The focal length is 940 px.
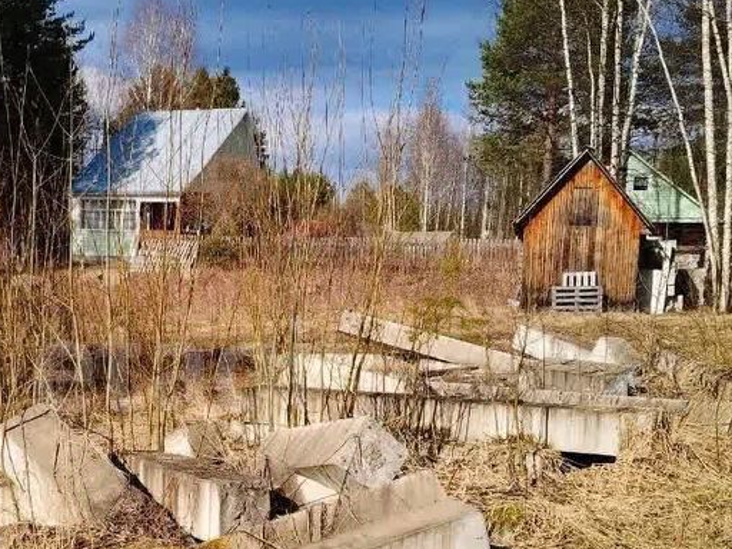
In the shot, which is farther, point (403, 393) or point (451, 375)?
point (451, 375)

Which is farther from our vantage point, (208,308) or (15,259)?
(208,308)

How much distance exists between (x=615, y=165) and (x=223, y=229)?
14059 millimetres

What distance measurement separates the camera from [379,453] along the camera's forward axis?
4.62 m

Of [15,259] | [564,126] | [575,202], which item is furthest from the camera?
[564,126]

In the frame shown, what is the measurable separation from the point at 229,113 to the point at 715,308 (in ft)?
49.7

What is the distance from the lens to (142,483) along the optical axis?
4388 millimetres

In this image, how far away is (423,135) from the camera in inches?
254

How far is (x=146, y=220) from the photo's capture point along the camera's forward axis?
7.81 meters

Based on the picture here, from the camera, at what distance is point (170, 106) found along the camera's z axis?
16.5ft

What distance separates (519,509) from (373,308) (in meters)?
1.28

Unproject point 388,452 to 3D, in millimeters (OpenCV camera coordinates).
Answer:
(84, 844, 4658)

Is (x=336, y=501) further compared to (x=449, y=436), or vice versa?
(x=449, y=436)

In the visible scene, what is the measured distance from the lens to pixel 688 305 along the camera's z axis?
632 inches

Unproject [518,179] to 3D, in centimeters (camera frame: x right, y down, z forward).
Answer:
(399, -262, 2676)

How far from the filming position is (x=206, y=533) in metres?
4.12

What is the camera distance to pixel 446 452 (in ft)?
18.7

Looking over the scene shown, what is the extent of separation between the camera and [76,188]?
2243 cm

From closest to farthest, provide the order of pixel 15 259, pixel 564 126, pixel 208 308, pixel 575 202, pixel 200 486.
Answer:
1. pixel 200 486
2. pixel 15 259
3. pixel 208 308
4. pixel 575 202
5. pixel 564 126

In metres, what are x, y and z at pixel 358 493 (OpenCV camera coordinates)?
(-0.05, 0.95, 4.25)

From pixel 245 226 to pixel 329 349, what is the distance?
974mm

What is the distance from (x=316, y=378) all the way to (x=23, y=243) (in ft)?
6.67

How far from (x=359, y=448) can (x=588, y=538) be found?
43.2 inches
